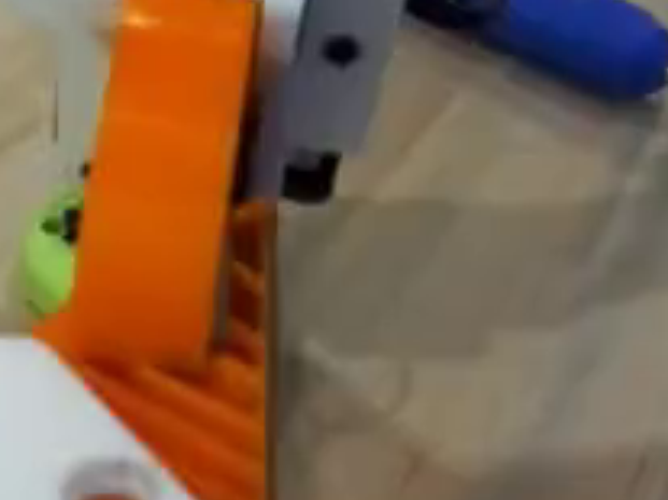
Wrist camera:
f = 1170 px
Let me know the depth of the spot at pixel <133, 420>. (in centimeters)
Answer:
14.1 cm
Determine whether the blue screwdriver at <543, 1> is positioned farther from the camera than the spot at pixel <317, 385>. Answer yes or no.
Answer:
yes
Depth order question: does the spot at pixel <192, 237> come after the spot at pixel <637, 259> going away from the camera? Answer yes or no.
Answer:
no
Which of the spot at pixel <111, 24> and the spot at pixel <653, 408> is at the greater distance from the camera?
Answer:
the spot at pixel <653, 408>
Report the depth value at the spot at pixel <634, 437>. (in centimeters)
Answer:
40.6 cm
